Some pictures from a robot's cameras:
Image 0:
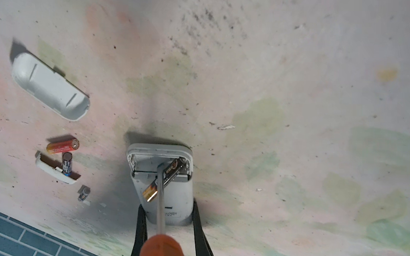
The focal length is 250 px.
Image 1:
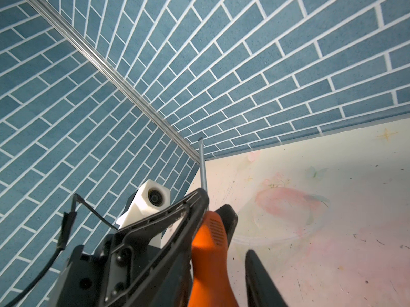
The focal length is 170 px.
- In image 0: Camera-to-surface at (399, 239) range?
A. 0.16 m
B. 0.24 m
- B.
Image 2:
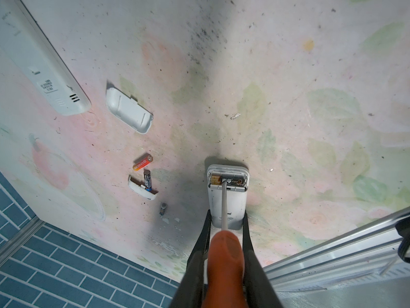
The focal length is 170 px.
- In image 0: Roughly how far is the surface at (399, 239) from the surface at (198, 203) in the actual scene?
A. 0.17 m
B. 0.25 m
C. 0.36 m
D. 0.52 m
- A.
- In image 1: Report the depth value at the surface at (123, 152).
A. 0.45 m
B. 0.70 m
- B.
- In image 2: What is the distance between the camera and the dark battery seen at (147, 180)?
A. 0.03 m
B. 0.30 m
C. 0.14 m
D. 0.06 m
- B.
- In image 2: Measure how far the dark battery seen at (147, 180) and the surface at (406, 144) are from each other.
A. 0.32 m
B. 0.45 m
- A.
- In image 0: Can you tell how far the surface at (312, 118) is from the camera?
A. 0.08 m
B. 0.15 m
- B.
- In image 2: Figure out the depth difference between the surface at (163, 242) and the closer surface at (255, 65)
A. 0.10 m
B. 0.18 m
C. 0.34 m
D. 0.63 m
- C.
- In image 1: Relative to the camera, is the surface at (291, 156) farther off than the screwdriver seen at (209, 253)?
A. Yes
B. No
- A.
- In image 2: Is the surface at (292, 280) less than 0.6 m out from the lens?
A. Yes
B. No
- A.
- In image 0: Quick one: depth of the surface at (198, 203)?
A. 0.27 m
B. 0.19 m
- A.
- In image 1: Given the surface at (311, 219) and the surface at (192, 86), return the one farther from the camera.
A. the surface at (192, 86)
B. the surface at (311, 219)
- A.
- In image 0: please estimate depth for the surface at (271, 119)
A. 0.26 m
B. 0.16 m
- B.
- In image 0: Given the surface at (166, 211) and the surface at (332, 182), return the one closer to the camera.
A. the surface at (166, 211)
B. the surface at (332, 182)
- B.
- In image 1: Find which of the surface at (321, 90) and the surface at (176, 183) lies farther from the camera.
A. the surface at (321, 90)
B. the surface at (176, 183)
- B.
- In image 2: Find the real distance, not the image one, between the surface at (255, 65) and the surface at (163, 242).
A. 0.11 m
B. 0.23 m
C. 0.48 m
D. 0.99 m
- C.
